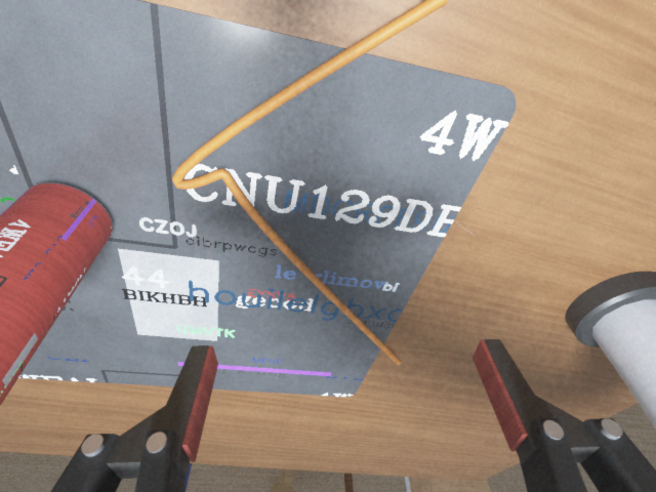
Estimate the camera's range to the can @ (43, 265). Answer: 18.3 cm
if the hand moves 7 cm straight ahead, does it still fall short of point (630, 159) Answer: yes
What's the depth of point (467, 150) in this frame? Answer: 22.1 cm
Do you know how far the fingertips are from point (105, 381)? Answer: 39.0 cm
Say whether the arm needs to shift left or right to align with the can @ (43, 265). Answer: left
